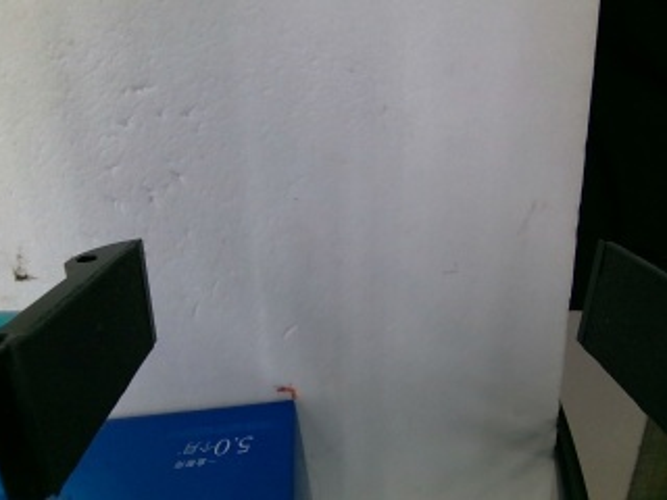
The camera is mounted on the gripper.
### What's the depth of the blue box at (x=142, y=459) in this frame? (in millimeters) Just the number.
201

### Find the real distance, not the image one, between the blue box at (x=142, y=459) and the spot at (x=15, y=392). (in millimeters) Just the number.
165

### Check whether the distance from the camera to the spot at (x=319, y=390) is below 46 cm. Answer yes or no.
yes

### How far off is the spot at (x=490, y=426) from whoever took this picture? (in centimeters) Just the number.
24.9

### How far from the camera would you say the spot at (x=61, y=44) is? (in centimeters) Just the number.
17.2

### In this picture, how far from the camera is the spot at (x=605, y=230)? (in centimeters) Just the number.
27.5

